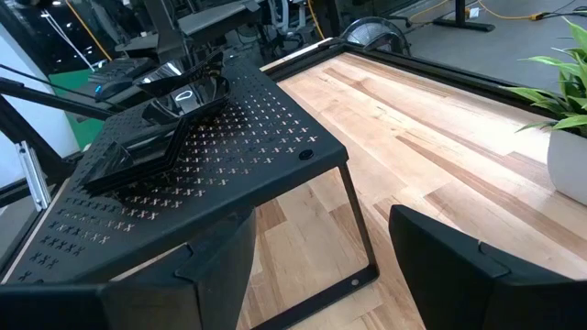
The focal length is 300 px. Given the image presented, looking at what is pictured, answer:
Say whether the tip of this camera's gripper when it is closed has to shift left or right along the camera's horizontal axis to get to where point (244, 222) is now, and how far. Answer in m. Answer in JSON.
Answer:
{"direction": "left", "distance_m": 0.027}

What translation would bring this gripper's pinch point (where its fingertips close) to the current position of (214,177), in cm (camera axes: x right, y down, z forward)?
(-6.6, -1.0, 8.6)

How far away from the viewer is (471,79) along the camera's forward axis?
430 millimetres

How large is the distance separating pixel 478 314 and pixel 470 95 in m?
0.437

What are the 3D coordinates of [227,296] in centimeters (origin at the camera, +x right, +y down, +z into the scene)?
(-1.8, 3.4, 7.6)

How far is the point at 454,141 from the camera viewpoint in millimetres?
356

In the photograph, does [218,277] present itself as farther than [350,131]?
No

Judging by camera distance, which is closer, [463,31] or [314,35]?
[463,31]

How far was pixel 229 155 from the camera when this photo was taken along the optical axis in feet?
0.695

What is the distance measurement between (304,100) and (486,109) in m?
0.317

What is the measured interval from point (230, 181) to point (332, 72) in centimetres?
54.1

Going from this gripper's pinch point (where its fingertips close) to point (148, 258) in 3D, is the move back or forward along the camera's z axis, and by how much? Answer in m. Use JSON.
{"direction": "forward", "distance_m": 0.056}

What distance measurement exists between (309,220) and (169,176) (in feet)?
0.534

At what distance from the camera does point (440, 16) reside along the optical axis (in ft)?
11.294

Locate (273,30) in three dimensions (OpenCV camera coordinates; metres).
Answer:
(-0.295, -1.613, 3.547)

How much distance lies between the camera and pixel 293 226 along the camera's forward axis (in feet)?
1.067

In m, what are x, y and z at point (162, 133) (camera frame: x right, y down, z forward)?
(-0.106, -0.025, 0.230)

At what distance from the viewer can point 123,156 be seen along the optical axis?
0.721ft

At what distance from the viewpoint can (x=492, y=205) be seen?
26.9 centimetres

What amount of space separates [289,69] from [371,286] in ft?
2.039

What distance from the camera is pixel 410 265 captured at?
90 millimetres

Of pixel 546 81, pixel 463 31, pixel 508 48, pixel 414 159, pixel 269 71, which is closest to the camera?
pixel 414 159

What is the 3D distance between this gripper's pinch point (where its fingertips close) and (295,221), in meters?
0.226

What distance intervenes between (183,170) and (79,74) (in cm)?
399.9

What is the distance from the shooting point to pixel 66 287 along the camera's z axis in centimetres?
3.5

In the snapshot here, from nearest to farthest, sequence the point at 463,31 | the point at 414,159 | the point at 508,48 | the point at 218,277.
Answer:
the point at 218,277
the point at 414,159
the point at 508,48
the point at 463,31

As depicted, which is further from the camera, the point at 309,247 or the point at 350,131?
the point at 350,131
